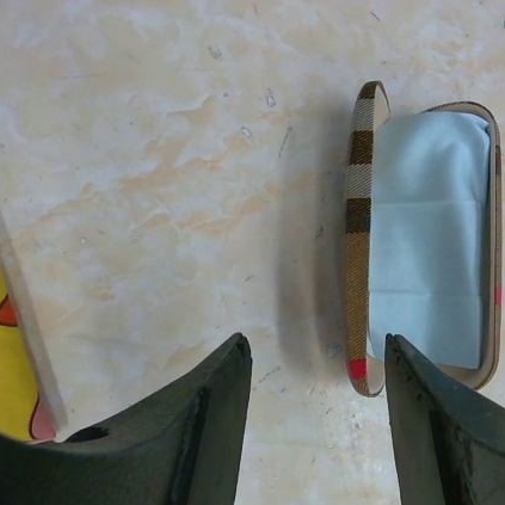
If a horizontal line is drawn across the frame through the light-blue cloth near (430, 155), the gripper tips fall below it.
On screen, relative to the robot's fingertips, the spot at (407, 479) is lower.
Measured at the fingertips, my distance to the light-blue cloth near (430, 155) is 15 cm.
